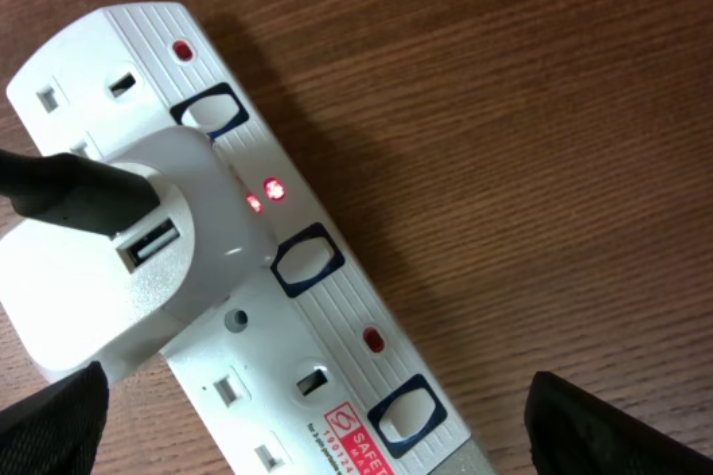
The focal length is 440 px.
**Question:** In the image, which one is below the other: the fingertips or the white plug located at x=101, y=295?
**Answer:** In the image, the fingertips are below the white plug located at x=101, y=295.

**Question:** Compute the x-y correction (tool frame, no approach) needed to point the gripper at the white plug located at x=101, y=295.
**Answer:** The offset is 2.0 inches to the left and 0.6 inches up.

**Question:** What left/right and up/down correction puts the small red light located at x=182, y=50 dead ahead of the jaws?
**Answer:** About 1.7 inches to the left and 2.6 inches up.

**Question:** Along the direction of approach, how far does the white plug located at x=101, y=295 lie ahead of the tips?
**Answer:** 0.5 inches more.

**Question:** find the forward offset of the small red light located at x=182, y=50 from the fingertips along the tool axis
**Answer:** About 3.2 inches along the axis.

